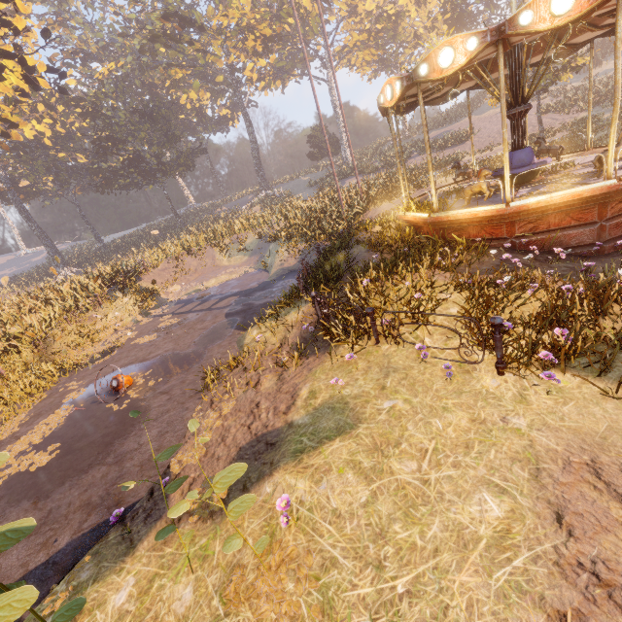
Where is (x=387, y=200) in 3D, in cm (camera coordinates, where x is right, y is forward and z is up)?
(450, 1836, 651)

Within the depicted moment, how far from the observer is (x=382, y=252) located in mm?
10641

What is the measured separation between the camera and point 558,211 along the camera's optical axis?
7.55 m

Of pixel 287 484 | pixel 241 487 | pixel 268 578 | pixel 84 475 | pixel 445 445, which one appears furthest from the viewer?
pixel 84 475

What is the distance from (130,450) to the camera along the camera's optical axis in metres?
6.19

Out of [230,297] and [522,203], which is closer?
[522,203]

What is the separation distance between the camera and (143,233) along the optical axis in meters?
48.5

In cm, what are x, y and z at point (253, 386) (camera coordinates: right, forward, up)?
(-123, 659, -160)

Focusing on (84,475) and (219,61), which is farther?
(219,61)

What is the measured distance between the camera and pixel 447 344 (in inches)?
206

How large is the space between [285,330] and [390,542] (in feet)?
19.6

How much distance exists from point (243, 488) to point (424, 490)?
2432mm

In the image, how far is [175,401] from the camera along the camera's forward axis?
291 inches

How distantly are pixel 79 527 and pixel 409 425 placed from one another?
527 cm

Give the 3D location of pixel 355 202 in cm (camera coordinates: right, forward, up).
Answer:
(277, 1950, 679)

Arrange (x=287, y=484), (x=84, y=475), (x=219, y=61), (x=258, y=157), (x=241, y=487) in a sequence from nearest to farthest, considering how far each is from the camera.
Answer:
(x=287, y=484) < (x=241, y=487) < (x=84, y=475) < (x=219, y=61) < (x=258, y=157)

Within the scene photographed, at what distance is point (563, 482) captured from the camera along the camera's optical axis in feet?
9.67

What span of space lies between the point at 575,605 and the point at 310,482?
2455 millimetres

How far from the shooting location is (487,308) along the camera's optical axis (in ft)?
18.5

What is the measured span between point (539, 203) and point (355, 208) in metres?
11.5

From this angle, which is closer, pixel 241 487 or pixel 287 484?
pixel 287 484

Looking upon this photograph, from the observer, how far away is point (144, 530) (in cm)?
430

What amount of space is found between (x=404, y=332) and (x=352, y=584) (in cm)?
357
